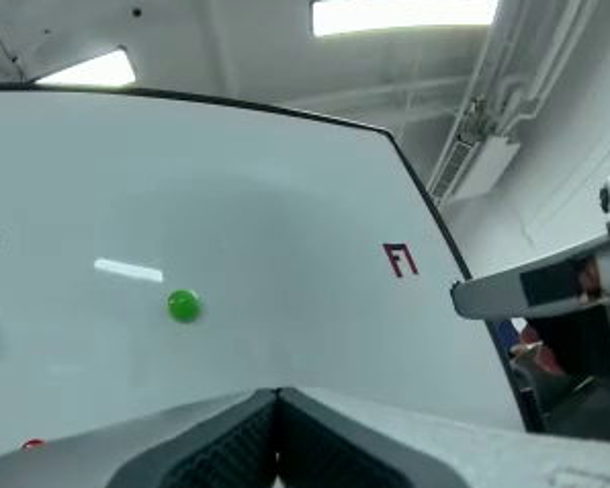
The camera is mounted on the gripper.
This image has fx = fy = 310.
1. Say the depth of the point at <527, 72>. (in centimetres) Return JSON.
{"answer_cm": 224.7}
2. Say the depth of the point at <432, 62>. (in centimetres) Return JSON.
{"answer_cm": 260.3}
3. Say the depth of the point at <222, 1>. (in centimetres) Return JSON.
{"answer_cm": 183.3}
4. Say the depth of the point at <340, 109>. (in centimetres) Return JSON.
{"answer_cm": 274.6}
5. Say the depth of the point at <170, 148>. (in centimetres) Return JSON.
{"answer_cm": 39.7}
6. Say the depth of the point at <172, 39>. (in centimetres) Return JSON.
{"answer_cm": 198.0}
